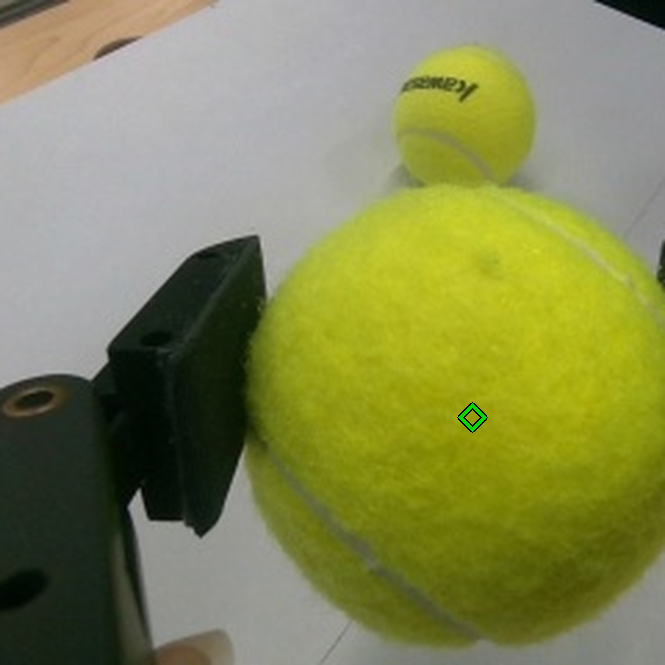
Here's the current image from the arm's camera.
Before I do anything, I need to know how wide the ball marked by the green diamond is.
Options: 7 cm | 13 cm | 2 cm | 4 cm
7 cm
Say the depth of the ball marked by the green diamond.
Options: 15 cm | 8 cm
8 cm
